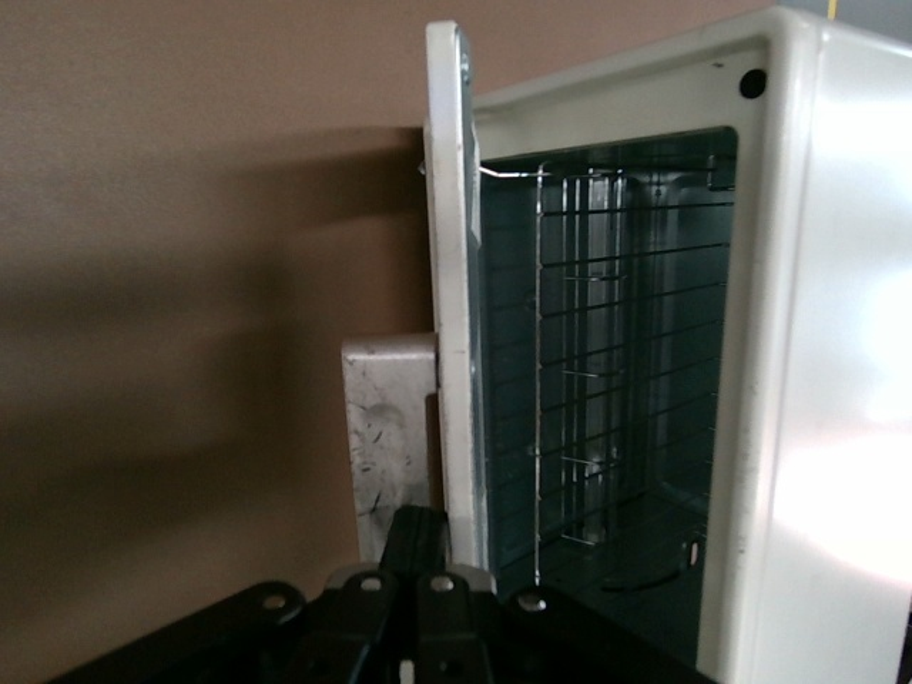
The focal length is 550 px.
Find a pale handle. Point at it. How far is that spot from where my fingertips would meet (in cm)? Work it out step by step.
Where the fingertips would meet: at (428, 531), depth ≈ 15.5 cm
Pale handle: at (388, 429), depth ≈ 15.1 cm
Forward = object depth - fingertip depth = 15.1 - 15.5 = -0.4 cm
Right of the fingertips ≈ -1.1 cm
Down from the fingertips ≈ -2.9 cm
Total distance = √(forward² + right² + down²) = √((-0.4)² + (-1.1)² + (-2.9)²) = 3.1 cm
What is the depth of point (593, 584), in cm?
36.4
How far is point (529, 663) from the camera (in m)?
0.099
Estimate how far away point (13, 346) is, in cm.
22.0
